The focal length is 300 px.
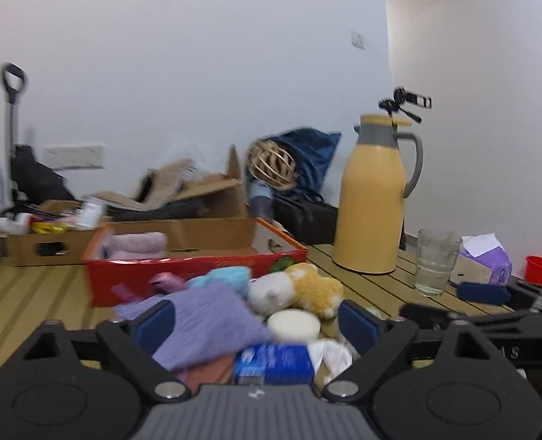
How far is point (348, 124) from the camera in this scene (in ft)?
4.510

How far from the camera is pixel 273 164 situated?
109.1cm

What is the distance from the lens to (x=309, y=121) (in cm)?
128.9

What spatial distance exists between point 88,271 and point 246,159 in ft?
3.069

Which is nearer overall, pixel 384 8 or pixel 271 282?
pixel 271 282

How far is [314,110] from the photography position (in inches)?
50.68

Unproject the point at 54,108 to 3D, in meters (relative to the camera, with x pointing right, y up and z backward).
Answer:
(-0.820, 0.441, -0.847)

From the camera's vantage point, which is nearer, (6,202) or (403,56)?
(6,202)

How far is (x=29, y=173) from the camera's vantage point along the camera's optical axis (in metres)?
0.683

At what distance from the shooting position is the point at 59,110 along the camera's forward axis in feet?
2.818

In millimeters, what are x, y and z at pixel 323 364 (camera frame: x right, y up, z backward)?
(58, -154, -286)

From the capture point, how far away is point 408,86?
2296mm

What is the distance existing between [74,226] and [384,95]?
5.075 feet

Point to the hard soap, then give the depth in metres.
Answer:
(292, 324), 0.315 metres

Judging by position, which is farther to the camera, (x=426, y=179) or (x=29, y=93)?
(x=426, y=179)

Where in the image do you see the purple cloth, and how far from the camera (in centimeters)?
(217, 321), 26.4 centimeters

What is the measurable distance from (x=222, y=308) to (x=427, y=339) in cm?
22.7

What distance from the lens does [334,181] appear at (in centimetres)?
140.9

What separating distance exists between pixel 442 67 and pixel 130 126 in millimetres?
2391
